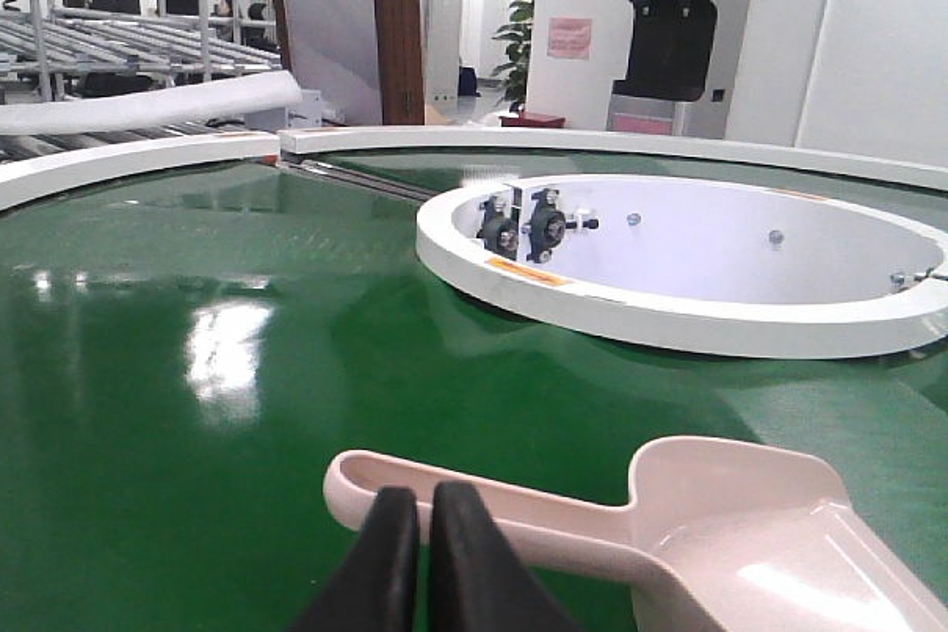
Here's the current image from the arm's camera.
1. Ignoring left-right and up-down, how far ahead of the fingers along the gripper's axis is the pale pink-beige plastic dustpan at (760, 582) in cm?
19.4 cm
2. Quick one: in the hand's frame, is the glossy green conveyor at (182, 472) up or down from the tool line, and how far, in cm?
15.6 cm down
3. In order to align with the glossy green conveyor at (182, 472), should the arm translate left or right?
Left
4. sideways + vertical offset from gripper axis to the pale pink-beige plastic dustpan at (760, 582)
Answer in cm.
16.2 cm to the right, 16.8 cm down
